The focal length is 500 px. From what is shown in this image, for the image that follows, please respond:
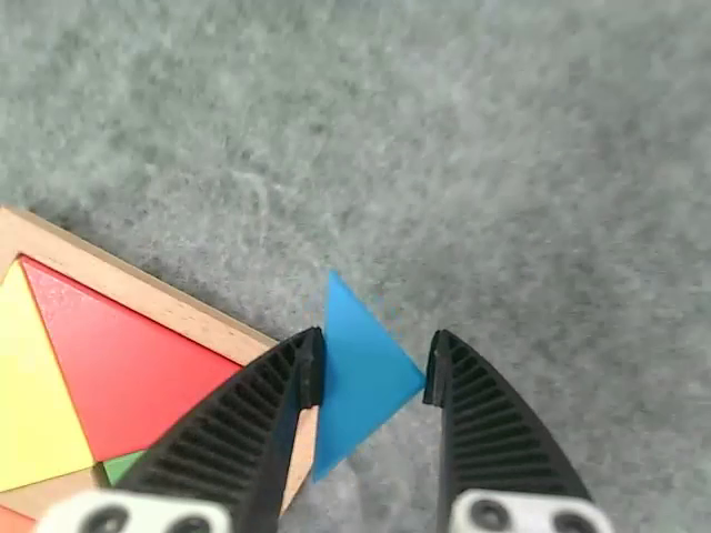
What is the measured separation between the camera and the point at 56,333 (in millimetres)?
150

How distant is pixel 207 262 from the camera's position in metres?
0.162

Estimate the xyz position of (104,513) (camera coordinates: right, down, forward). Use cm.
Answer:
(-3.5, 3.6, 7.3)

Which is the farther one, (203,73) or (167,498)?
(203,73)

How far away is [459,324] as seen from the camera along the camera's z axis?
173mm

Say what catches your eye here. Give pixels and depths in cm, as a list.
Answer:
- tray (146, 291): 15.2 cm
- blue triangle (361, 383): 12.5 cm

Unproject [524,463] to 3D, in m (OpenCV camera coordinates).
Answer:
(0.029, 0.034, 0.085)

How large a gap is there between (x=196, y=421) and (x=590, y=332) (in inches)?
5.59

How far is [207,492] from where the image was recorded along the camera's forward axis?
0.261 ft

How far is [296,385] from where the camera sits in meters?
0.111

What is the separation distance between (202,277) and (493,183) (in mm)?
100

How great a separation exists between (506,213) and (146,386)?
0.419 feet

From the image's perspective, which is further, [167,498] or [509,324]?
[509,324]

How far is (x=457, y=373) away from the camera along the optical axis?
11.1 cm

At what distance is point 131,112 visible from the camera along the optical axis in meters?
0.153

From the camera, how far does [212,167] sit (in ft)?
0.517

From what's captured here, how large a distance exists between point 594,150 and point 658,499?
13.5 centimetres

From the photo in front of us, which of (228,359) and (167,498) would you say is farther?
(228,359)
